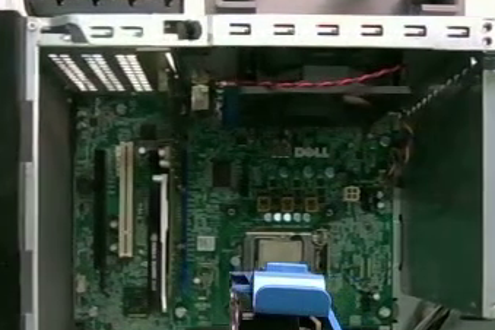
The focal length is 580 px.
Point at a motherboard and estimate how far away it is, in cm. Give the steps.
Pixel: (193, 197)
Endpoints: (75, 255), (393, 255)
Size in pixels = 393 - 75 = 318 px
Real size ≈ 24.4 cm
Distance = focal length · real size / size in pixels = 580 · 24.4 / 318 = 44.5 cm
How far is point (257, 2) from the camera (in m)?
0.45
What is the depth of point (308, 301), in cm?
12.8
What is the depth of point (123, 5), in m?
0.32
